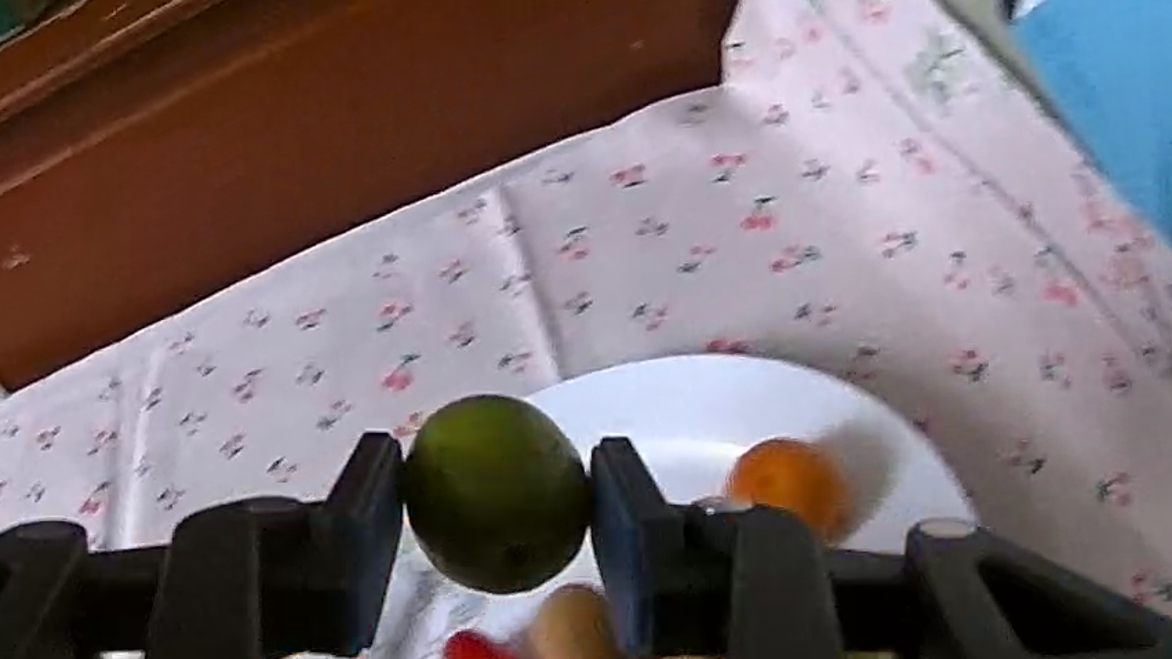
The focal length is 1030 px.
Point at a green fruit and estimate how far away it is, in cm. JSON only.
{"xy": [499, 495], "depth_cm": 12.8}
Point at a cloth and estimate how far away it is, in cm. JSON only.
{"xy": [866, 208], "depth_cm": 36.3}
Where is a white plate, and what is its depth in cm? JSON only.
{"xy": [691, 414], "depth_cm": 32.0}
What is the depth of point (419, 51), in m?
0.445
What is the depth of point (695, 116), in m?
0.442
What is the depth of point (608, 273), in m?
0.403
